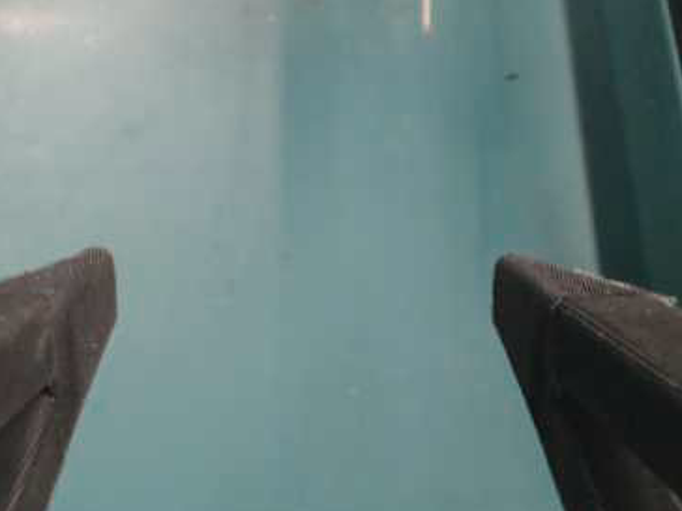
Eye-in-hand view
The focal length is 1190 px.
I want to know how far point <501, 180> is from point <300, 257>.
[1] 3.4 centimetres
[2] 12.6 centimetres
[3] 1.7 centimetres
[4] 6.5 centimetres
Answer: [4] 6.5 centimetres
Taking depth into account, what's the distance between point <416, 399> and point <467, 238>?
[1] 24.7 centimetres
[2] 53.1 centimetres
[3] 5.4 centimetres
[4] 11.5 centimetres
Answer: [3] 5.4 centimetres
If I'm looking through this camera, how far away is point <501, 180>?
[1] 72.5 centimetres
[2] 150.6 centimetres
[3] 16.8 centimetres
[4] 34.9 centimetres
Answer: [4] 34.9 centimetres
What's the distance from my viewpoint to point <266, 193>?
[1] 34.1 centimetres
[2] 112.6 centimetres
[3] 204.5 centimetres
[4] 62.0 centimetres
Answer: [1] 34.1 centimetres
